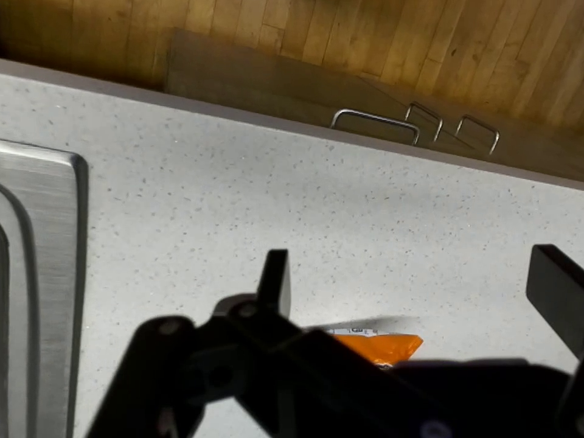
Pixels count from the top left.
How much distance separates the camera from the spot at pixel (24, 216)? roughly 317 mm
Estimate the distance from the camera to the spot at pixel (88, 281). roughly 355 mm
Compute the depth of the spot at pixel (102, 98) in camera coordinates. roughly 292 mm
